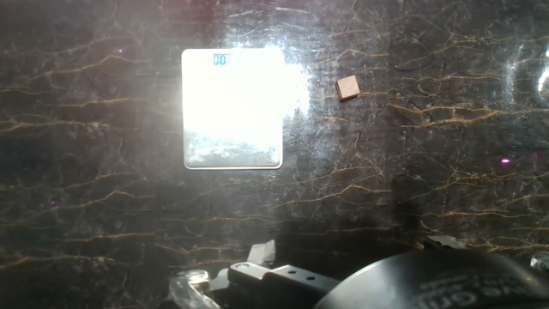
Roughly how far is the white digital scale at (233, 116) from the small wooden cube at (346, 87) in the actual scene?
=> 12.3 cm
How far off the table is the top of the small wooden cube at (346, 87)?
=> 1.9 cm
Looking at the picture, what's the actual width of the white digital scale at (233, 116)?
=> 10.7 cm
